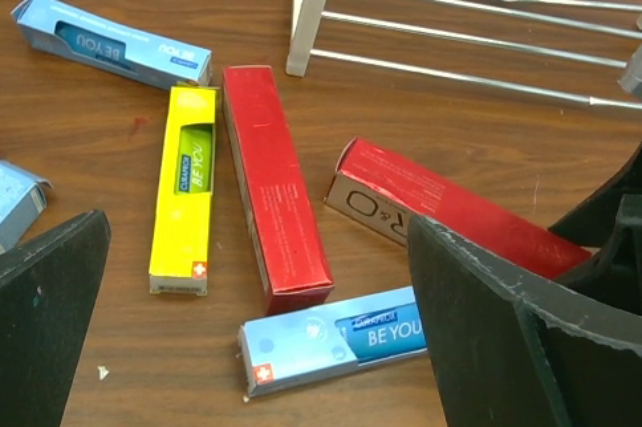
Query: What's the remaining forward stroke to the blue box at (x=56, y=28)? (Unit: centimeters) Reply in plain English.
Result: In the gripper's forward direction, the gap from the tips to the blue box at (x=56, y=28) measures 27.4 centimeters.
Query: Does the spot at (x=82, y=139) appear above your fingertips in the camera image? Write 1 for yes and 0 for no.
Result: 1.
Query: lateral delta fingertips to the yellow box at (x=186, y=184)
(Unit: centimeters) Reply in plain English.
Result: The TCP must translate sideways to align with the yellow box at (x=186, y=184), by 6.0 centimeters left.
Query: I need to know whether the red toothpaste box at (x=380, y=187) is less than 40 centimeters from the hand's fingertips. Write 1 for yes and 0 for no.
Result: 1
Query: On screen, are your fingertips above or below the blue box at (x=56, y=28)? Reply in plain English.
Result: The fingertips appear below the blue box at (x=56, y=28) in the photo.
